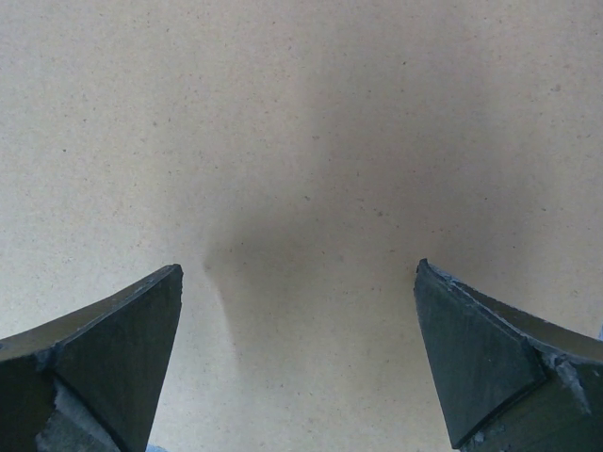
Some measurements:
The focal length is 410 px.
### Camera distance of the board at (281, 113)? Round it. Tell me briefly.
It's about 16cm away.

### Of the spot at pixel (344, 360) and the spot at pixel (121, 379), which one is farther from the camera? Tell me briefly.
My answer is the spot at pixel (344, 360).

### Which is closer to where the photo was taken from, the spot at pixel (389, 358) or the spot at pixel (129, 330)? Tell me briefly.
It's the spot at pixel (129, 330).

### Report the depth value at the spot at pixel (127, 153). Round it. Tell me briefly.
Close to 18cm.

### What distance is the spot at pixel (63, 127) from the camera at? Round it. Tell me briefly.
The depth is 18cm.

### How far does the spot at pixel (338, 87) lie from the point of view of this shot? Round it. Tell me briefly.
Its depth is about 16cm.

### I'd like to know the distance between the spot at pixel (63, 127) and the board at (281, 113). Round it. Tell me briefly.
Around 10cm.

